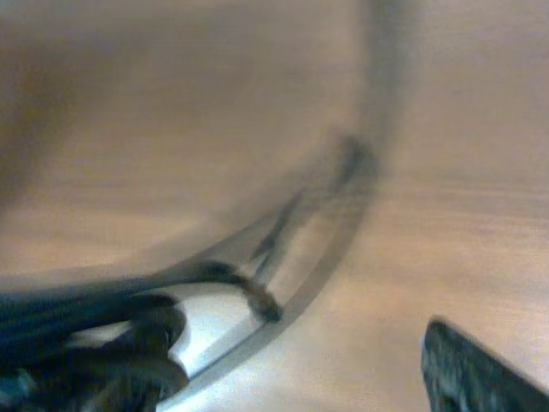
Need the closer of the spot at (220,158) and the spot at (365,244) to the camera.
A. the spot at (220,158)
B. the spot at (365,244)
B
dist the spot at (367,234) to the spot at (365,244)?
1.0 cm
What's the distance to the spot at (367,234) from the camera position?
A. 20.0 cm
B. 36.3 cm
B
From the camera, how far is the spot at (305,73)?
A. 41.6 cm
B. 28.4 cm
A
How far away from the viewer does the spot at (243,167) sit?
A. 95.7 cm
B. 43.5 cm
B
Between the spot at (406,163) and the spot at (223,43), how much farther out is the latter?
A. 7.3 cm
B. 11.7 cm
B
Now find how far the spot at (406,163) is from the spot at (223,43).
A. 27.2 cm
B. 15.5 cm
A
